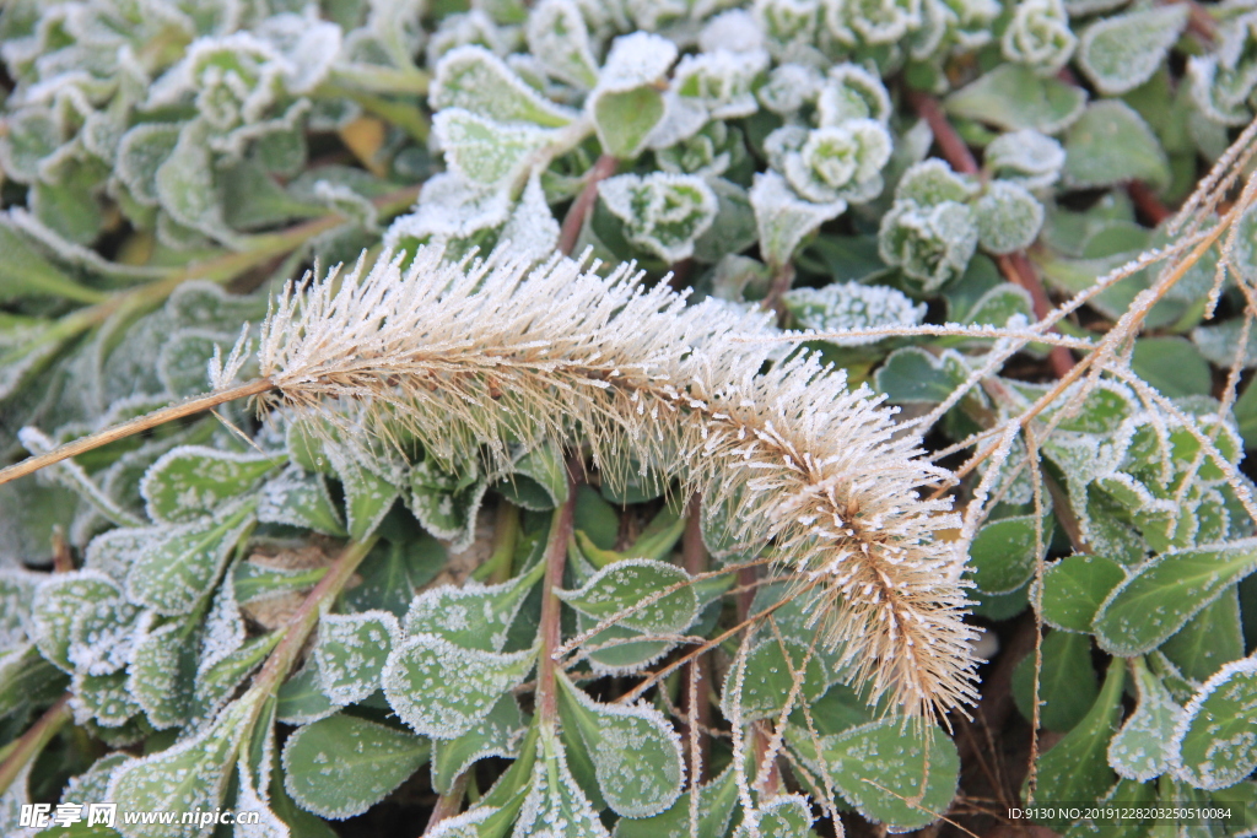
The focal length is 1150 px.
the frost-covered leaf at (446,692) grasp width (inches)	0.4
